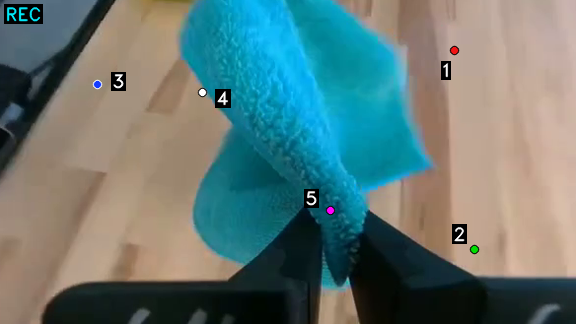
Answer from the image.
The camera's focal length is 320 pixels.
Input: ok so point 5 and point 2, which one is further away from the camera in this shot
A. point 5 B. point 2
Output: B. point 2
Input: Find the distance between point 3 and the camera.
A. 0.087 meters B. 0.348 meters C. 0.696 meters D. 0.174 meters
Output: B. 0.348 meters
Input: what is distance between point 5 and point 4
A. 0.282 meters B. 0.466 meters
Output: A. 0.282 meters
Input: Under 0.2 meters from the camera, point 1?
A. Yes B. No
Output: B. No
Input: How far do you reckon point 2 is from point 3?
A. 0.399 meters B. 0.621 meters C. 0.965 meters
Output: A. 0.399 meters
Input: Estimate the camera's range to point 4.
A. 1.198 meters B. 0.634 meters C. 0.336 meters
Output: C. 0.336 meters
